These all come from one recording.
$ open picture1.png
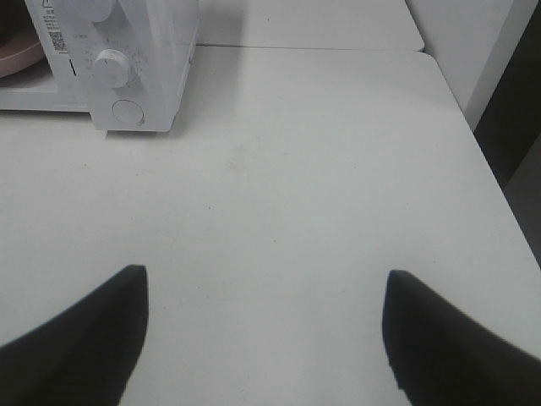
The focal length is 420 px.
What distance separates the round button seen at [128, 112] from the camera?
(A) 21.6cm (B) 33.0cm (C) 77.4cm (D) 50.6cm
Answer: (D) 50.6cm
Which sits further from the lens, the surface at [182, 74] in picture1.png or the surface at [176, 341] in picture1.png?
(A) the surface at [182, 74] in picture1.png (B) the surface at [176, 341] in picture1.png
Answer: (A) the surface at [182, 74] in picture1.png
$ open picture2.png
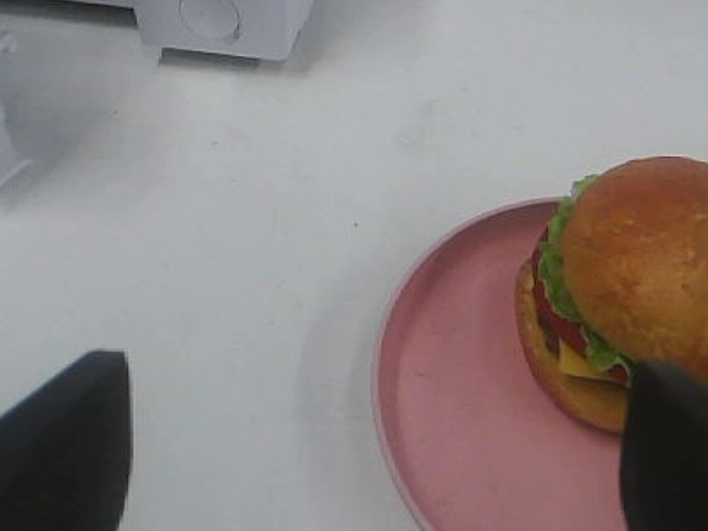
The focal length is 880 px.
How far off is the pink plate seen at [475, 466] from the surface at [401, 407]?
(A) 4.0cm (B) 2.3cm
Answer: (A) 4.0cm
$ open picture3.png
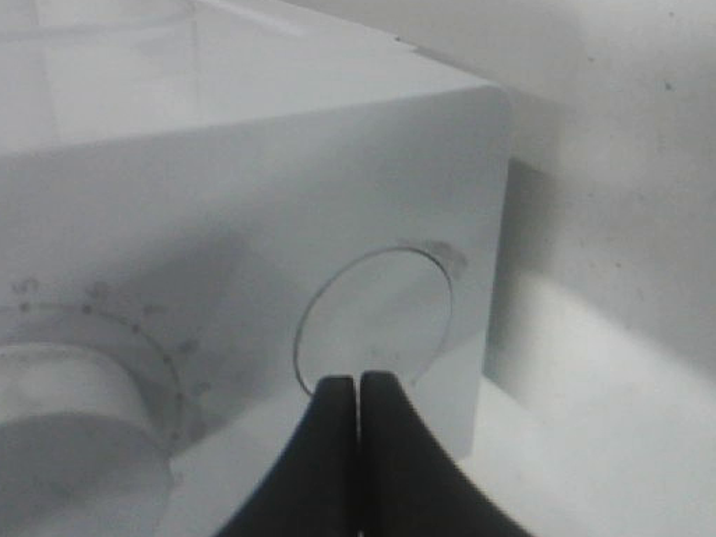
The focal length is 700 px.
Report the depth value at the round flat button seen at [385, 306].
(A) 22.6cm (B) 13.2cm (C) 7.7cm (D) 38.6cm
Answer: (B) 13.2cm
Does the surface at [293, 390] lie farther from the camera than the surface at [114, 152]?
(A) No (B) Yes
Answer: (B) Yes
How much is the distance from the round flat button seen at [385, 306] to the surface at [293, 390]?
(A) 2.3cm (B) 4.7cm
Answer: (A) 2.3cm
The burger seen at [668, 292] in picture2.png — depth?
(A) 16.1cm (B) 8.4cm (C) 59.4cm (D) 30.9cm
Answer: (D) 30.9cm
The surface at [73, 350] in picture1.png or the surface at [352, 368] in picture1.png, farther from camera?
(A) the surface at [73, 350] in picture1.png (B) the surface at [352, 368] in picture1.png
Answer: (B) the surface at [352, 368] in picture1.png
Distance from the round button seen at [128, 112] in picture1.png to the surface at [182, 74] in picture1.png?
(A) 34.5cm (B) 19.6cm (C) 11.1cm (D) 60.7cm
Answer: (C) 11.1cm
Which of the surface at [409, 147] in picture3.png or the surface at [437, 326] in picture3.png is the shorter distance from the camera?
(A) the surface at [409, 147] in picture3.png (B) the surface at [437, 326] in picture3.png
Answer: (A) the surface at [409, 147] in picture3.png
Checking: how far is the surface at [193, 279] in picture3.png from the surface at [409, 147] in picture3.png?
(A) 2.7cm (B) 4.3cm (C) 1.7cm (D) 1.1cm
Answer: (B) 4.3cm
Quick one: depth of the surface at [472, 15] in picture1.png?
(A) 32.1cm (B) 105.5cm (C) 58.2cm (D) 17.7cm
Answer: (C) 58.2cm
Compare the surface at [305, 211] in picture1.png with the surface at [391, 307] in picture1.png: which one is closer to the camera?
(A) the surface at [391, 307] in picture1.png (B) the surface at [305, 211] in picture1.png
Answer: (A) the surface at [391, 307] in picture1.png
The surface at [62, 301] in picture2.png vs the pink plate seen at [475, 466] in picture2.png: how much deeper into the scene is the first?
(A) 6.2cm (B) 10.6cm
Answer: (A) 6.2cm
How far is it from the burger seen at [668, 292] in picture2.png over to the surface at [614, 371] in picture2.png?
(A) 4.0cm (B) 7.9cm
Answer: (A) 4.0cm
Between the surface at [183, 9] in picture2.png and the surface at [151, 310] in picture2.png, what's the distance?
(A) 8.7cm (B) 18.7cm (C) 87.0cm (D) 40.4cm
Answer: (B) 18.7cm
